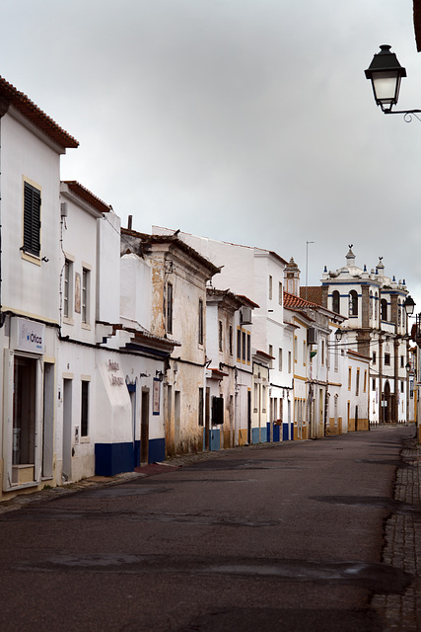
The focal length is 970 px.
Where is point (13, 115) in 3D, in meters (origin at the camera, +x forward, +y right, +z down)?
(16.48, -3.36, -3.42)

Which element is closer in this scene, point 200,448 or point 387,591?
point 387,591

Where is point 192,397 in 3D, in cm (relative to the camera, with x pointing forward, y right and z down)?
(3416, -63, 287)

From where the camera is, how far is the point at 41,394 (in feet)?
59.5

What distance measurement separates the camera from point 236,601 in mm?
7191

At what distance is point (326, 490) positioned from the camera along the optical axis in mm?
17141

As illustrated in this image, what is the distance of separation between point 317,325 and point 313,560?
58.4 meters

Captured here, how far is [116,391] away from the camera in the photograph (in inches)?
890

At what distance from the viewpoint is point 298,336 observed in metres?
61.6

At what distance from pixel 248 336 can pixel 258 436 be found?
560 centimetres

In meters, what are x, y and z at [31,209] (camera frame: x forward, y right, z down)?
(17.53, -3.25, -1.92)

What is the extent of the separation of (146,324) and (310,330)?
1427 inches

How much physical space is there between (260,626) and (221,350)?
1343 inches

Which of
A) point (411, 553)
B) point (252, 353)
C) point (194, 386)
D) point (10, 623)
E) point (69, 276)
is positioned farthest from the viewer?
point (252, 353)

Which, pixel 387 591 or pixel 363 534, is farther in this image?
pixel 363 534

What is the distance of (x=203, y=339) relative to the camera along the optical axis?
36.2 meters

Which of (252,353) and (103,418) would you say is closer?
(103,418)

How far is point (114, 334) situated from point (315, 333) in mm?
43365

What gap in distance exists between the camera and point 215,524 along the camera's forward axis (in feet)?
39.4

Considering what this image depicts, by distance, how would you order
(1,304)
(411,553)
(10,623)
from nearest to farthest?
(10,623)
(411,553)
(1,304)

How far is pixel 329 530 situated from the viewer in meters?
11.6

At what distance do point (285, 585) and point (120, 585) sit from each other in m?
1.35

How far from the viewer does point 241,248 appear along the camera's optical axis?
4997 cm
